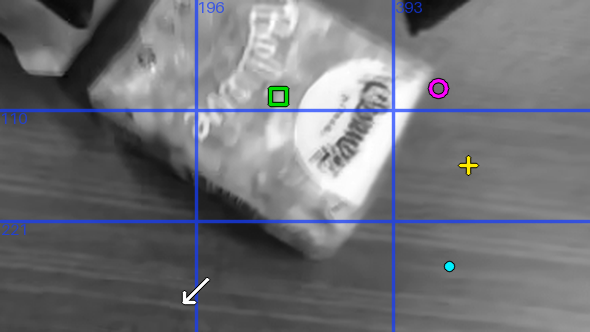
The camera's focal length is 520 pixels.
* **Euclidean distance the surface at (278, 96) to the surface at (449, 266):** 67 mm
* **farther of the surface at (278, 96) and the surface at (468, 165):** The surface at (468, 165)
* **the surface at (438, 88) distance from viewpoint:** 162 mm
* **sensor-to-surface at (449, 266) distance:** 145 mm
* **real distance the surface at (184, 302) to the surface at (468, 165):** 90 mm
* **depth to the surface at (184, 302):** 133 mm
